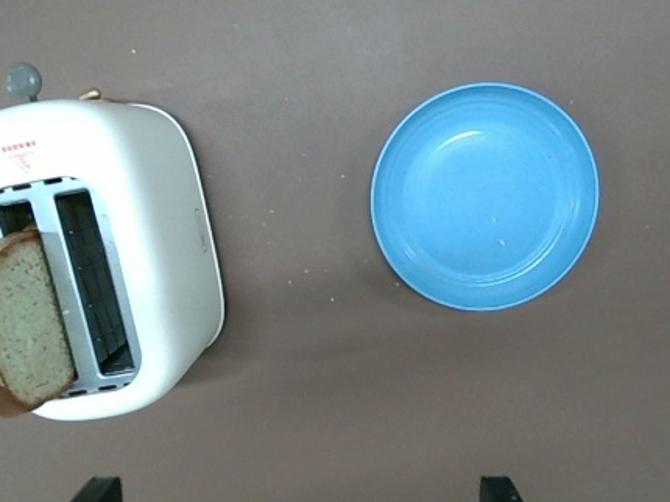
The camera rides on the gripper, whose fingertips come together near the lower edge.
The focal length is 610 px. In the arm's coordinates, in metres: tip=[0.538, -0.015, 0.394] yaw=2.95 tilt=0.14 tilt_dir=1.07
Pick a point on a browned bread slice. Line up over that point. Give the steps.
Browned bread slice: pixel (2, 309)
Where the gripper would land: (349, 232)
Error right in the picture ≈ -0.201 m
Error up in the picture ≈ -0.007 m
Picture right, in the arm's axes = (cos(yaw), sin(yaw)) = (cos(2.95), sin(2.95)) = (-0.982, 0.190)
Picture up, in the arm's axes = (-sin(yaw), cos(yaw)) = (-0.190, -0.982)
Move = error right × picture right + error up × picture up = -0.201 × (-0.982, 0.190) + (-0.007) × (-0.190, -0.982) = (0.199, -0.031) m
Goal = tip + move = (0.538, -0.015) + (0.199, -0.031) = (0.737, -0.046) m
Length of the move = √(0.199² + (-0.031)²) = 0.201 m
Lined up already (within 0.02 m)? 0.201 ≥ 0.02, so no
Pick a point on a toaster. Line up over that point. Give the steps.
Toaster: pixel (98, 172)
Where the gripper would land: (349, 232)
Error right in the picture ≈ -0.157 m
Error up in the picture ≈ 0.069 m
Picture right, in the arm's axes = (cos(yaw), sin(yaw)) = (cos(2.95), sin(2.95)) = (-0.982, 0.190)
Picture up, in the arm's axes = (-sin(yaw), cos(yaw)) = (-0.190, -0.982)
Move = error right × picture right + error up × picture up = -0.157 × (-0.982, 0.190) + 0.069 × (-0.190, -0.982) = (0.141, -0.098) m
Goal = tip + move = (0.538, -0.015) + (0.141, -0.098) = (0.679, -0.113) m
Length of the move = √(0.141² + (-0.098)²) = 0.172 m
Lined up already (within 0.02 m)? 0.172 ≥ 0.02, so no
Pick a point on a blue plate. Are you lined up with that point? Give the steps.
Blue plate: pixel (486, 183)
Where the gripper would land: (349, 232)
Error right in the picture ≈ 0.125 m
Error up in the picture ≈ 0.045 m
Picture right, in the arm's axes = (cos(yaw), sin(yaw)) = (cos(2.95), sin(2.95)) = (-0.982, 0.190)
Picture up, in the arm's axes = (-sin(yaw), cos(yaw)) = (-0.190, -0.982)
Move = error right × picture right + error up × picture up = 0.125 × (-0.982, 0.190) + 0.045 × (-0.190, -0.982) = (-0.131, -0.020) m
Goal = tip + move = (0.538, -0.015) + (-0.131, -0.020) = (0.407, -0.035) m
Length of the move = √((-0.131)² + (-0.020)²) = 0.133 m
Lined up (within 0.02 m)? 0.133 ≥ 0.02, so no
